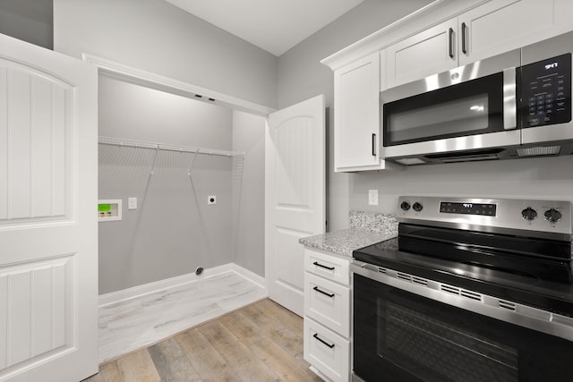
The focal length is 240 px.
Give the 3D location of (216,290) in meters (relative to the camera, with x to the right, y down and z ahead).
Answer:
(-0.84, 1.19, 2.93)

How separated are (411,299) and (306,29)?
240cm

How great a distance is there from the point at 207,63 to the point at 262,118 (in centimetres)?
99

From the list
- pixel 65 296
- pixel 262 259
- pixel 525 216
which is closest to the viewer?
pixel 525 216

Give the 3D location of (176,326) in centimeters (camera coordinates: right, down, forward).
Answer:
(-98, 121, 218)

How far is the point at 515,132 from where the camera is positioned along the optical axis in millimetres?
1063

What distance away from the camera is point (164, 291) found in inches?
114

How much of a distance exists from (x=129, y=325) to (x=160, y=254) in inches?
33.9

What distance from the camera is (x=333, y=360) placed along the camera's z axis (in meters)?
1.44

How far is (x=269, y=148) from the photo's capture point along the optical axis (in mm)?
2668

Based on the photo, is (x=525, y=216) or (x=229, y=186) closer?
(x=525, y=216)

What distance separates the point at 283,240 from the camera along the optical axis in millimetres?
2523

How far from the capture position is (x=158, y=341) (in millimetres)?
1949

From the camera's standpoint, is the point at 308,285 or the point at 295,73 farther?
the point at 295,73

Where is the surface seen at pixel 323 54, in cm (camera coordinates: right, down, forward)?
(35, -129, 229)

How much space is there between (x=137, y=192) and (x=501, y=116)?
125 inches

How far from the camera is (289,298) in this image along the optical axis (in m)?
2.44

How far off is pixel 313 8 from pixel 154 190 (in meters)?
2.50

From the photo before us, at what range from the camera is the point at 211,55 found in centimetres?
224

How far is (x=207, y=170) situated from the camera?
10.8 ft

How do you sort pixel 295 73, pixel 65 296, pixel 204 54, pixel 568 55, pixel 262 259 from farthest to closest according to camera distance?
1. pixel 262 259
2. pixel 295 73
3. pixel 204 54
4. pixel 65 296
5. pixel 568 55

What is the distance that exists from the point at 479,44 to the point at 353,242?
47.7 inches
